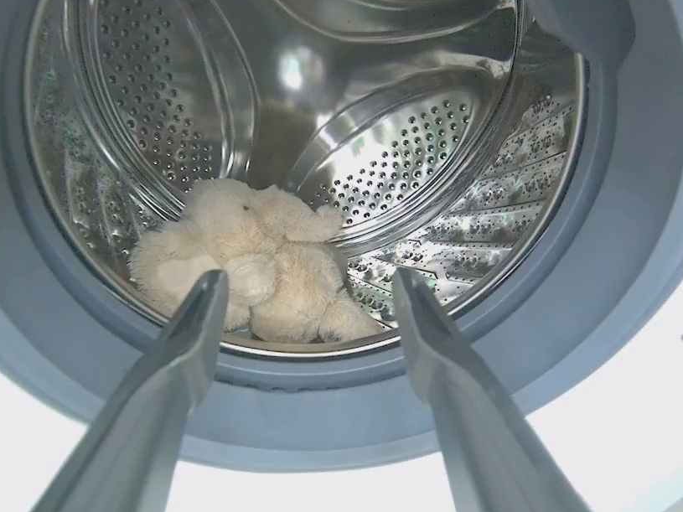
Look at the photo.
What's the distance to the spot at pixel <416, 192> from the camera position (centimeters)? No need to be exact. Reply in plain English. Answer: Roughly 57cm.
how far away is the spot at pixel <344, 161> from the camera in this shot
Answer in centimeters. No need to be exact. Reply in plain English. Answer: Roughly 54cm.
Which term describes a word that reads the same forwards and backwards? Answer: Such a word is called a palindrome.
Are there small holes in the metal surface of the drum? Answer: Yes, the metal surface of the drum has many small holes.
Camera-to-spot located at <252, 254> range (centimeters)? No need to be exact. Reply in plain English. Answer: That's 39cm.
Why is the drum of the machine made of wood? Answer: It is metal, not wood.
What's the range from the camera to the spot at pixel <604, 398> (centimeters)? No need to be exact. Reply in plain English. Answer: I'd say 24cm.
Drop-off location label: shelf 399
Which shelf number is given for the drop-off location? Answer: The drop-off location is shelf 399.
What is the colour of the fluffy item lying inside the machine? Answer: The fluffy item is cream-coloured.
